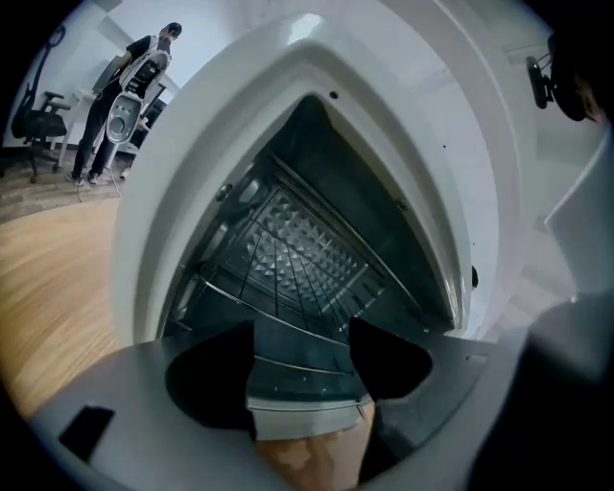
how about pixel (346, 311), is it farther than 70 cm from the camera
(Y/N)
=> N
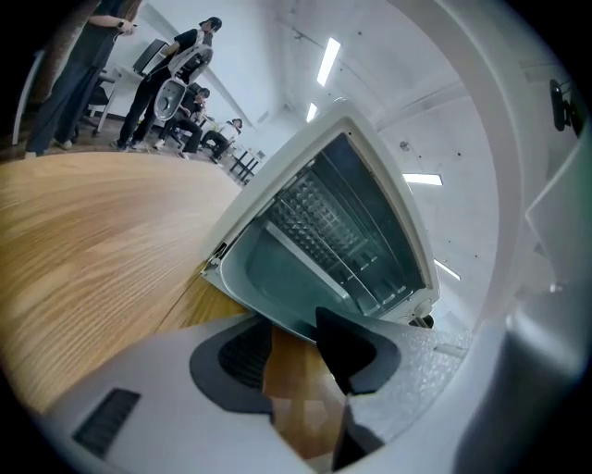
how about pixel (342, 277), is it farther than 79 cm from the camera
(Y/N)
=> N
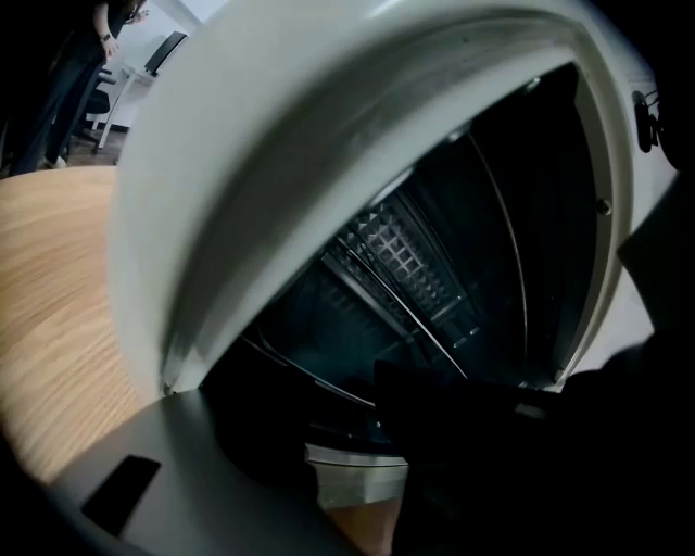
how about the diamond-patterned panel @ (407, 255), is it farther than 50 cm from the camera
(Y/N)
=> N
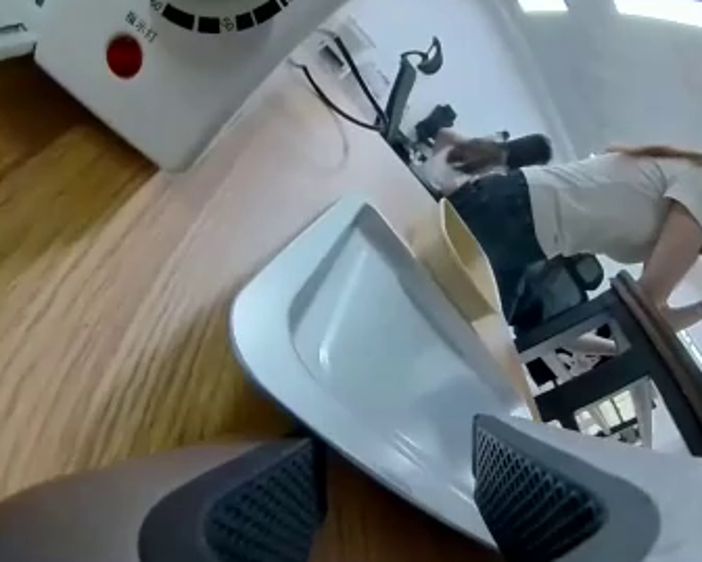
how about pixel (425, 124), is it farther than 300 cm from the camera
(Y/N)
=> Y
